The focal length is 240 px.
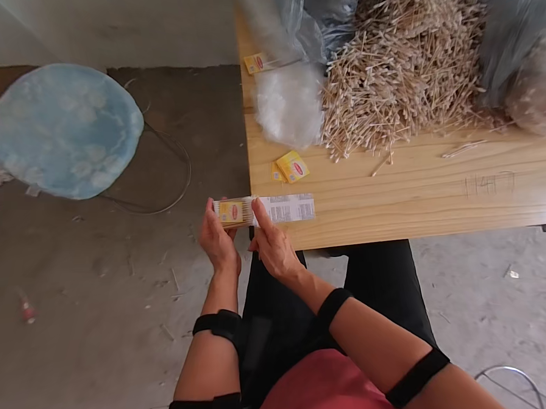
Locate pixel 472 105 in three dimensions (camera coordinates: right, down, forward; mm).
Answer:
(431, -214, 513)

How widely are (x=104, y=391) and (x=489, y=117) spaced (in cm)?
144.3

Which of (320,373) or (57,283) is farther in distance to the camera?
(57,283)

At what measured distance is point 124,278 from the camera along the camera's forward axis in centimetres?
87.3

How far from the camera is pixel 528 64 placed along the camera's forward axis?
45.3 centimetres

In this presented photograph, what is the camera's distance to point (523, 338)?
95.2cm

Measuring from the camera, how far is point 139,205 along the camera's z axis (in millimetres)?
896

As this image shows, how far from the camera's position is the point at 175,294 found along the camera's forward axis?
896mm

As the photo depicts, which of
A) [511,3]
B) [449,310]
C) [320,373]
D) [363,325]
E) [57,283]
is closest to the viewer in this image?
[363,325]

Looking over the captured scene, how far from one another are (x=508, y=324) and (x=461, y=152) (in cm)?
93.1

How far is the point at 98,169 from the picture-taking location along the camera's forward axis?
0.53 metres

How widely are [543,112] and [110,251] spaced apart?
121.9cm

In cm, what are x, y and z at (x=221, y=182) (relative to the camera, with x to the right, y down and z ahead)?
(-21.2, -9.0, 98.5)

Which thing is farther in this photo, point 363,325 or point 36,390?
point 36,390

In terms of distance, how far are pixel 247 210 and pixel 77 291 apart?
80.3cm

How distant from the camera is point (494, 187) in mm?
502

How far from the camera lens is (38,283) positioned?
0.81 m

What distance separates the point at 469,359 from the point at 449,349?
0.330ft

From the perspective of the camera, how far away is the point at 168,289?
0.89 meters

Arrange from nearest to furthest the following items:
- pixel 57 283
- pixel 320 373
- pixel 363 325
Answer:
pixel 363 325 → pixel 320 373 → pixel 57 283

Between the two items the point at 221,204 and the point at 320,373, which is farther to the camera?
the point at 221,204

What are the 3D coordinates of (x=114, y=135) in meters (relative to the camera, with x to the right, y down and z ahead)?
(-0.360, -0.158, 0.541)

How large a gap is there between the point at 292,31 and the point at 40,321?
1187 millimetres
